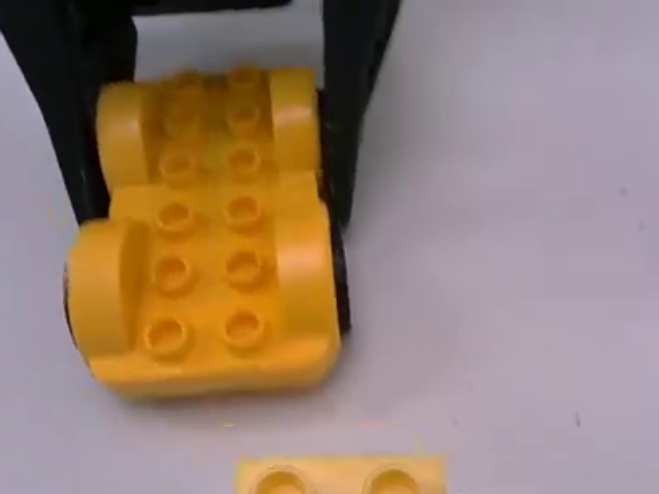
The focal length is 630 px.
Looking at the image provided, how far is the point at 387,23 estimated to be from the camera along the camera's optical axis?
0.19m

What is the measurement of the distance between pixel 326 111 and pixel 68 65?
0.06 m

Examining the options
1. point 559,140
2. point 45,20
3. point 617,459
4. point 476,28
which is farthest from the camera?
point 476,28

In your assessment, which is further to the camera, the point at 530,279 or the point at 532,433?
the point at 530,279

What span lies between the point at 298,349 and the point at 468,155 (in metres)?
0.09

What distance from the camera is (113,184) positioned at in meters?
0.16

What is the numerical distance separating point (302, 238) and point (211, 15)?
151 millimetres

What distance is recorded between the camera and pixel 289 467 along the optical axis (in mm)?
93

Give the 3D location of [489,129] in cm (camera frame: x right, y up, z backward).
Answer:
(5.0, 3.6, -19.9)

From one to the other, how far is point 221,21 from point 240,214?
0.407 ft

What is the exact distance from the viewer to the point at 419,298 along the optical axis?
0.16 metres

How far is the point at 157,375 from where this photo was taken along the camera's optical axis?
0.13 meters

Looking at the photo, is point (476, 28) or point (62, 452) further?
point (476, 28)

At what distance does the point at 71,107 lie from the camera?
15.7cm

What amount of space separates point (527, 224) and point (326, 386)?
0.239ft

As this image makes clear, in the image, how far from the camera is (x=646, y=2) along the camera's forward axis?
238 millimetres

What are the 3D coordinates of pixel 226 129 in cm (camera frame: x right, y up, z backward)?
(-2.7, 3.0, -17.0)

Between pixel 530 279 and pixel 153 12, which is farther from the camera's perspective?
pixel 153 12

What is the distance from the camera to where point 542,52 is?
22.3cm

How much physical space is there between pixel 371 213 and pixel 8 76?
0.484 ft

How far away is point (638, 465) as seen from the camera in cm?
12.9

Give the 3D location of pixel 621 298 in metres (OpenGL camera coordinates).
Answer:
(0.073, -0.013, -0.156)

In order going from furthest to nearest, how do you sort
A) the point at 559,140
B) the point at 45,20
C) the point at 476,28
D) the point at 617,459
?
1. the point at 476,28
2. the point at 559,140
3. the point at 45,20
4. the point at 617,459
